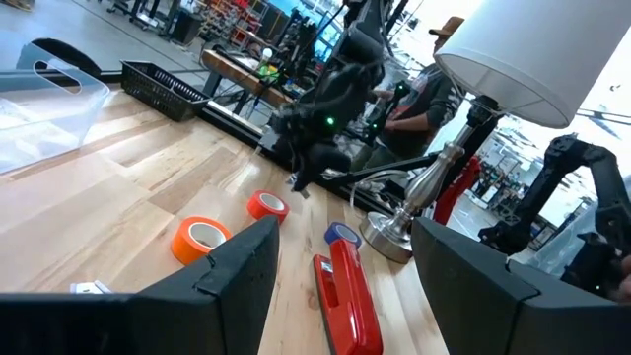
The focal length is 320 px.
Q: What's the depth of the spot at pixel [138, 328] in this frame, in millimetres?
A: 36 mm
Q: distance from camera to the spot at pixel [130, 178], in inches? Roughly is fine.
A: 16 in
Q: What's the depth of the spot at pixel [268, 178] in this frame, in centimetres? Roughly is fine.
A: 66 cm
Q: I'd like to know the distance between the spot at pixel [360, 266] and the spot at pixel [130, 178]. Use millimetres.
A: 318 mm
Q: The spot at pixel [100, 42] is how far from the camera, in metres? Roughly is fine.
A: 3.16 m
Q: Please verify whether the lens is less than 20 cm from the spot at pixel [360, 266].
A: No
